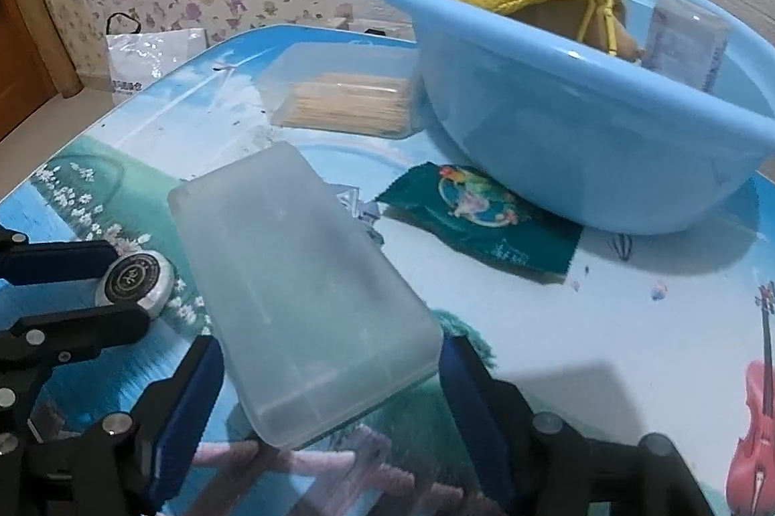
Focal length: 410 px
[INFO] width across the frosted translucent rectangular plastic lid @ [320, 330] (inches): 2.3
